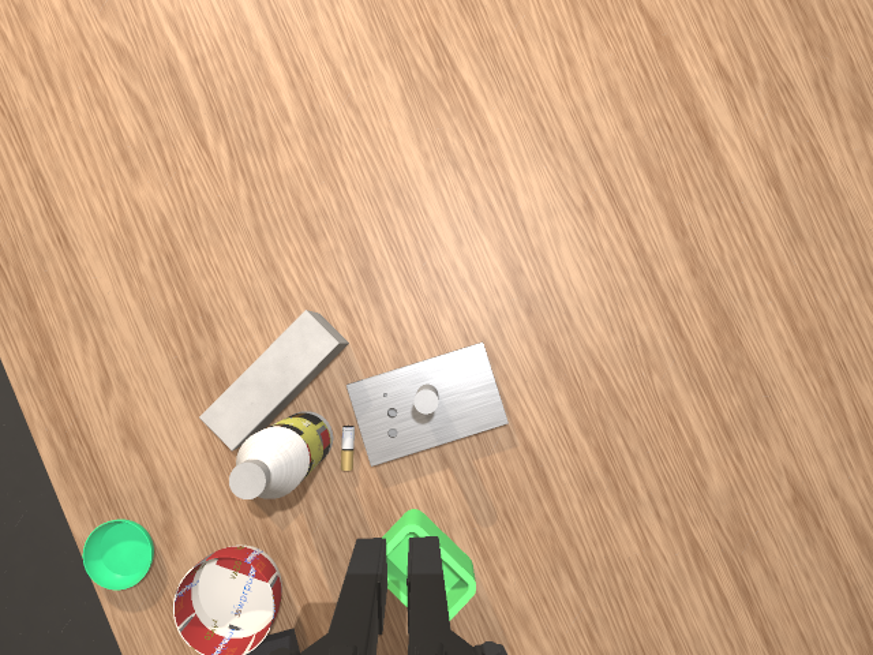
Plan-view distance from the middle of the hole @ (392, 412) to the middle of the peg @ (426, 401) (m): 0.05
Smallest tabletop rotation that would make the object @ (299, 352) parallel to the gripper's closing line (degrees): 44
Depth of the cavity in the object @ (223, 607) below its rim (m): 0.04
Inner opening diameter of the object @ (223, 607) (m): 0.11
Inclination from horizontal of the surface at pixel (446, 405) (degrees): 0
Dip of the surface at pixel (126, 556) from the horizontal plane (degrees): 0
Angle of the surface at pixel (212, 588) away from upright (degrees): 90
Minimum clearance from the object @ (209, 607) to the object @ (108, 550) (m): 0.05
